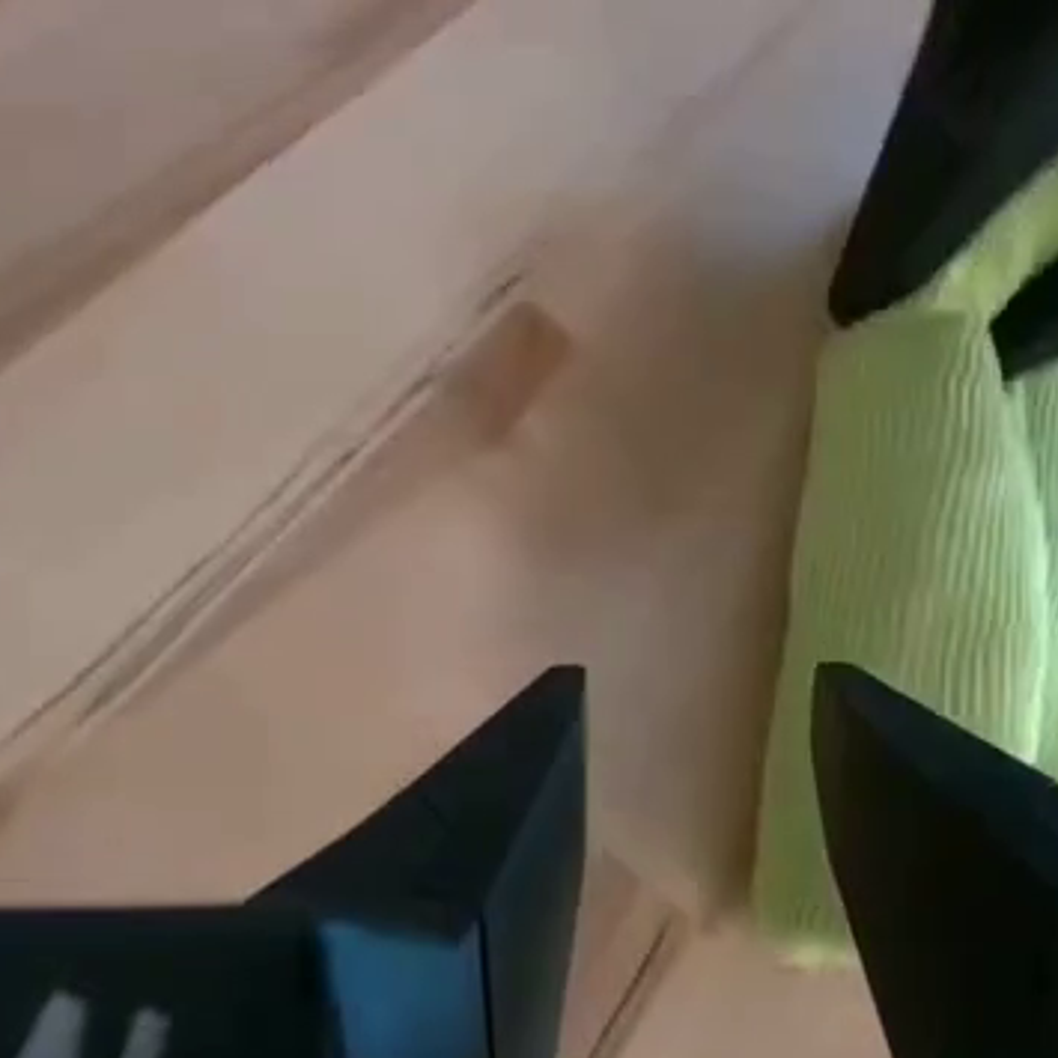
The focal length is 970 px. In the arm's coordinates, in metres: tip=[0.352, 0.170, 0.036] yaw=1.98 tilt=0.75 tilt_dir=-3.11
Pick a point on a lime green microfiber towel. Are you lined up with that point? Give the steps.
Lime green microfiber towel: pixel (1002, 502)
Spot straight below the gripper: (591, 746)
Offset right in the image ≈ 0.060 m
Offset up in the image ≈ 0.037 m
Image right, in the arm's axes = (cos(yaw), sin(yaw)) = (cos(1.98), sin(1.98)) = (-0.398, 0.917)
Image up, in the arm's axes = (-sin(yaw), cos(yaw)) = (-0.917, -0.398)
Move = offset right × image right + offset up × image up = 0.060 × (-0.398, 0.917) + 0.037 × (-0.917, -0.398) = (-0.058, 0.040) m
Target = tip + move = (0.352, 0.170) + (-0.058, 0.040) = (0.294, 0.210) m
Distance to move = √((-0.058)² + 0.040²) = 0.070 m
Lined up (within 0.02 m)? 0.070 ≥ 0.02, so no
